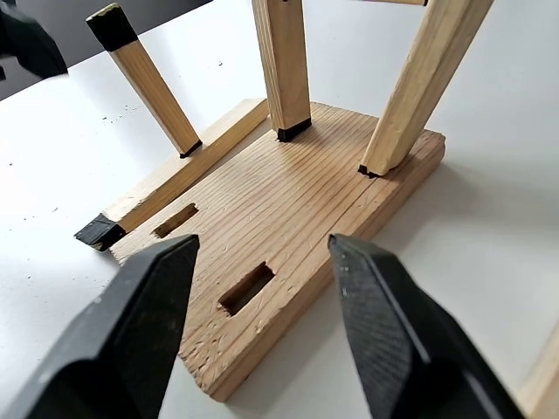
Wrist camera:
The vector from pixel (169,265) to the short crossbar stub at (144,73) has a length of 193 mm.
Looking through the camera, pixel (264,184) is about 207 mm away.
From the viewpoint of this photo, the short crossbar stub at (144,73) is 204 mm away.
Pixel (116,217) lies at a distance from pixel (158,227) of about 50 mm.
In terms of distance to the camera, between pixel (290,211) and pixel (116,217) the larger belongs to pixel (116,217).
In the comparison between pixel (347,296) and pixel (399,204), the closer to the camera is pixel (347,296).
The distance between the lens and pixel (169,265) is 76 mm.
